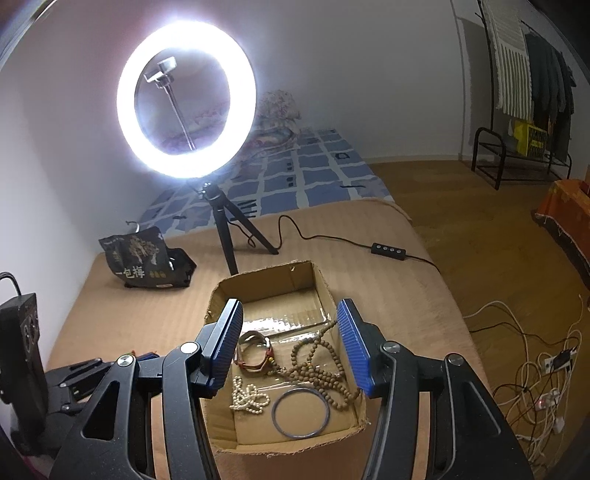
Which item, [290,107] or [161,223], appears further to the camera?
[290,107]

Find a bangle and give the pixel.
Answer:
(301, 412)

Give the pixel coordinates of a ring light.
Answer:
(186, 99)

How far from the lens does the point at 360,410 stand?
0.617ft

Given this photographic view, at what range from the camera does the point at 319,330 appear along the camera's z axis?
1.032ft

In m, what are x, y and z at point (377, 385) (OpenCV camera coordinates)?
(0.031, 0.050, 0.065)

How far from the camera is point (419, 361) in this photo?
7.1 centimetres

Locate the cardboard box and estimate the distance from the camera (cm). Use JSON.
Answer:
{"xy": [257, 285], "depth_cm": 36.7}

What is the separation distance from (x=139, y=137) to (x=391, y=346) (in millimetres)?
433

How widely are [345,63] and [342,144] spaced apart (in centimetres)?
68.1

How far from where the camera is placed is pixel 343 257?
432 mm

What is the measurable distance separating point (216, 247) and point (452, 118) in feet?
6.338

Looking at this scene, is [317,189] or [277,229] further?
[317,189]

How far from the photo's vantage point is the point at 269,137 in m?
1.028

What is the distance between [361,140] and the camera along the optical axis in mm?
1465

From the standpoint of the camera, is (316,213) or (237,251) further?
(316,213)

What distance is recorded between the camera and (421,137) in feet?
4.609

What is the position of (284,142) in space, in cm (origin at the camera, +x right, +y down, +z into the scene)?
(-3.1, -51.2, 105.0)

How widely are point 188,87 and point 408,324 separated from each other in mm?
1542

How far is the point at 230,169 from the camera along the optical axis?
1.026 metres

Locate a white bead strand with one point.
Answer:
(249, 398)
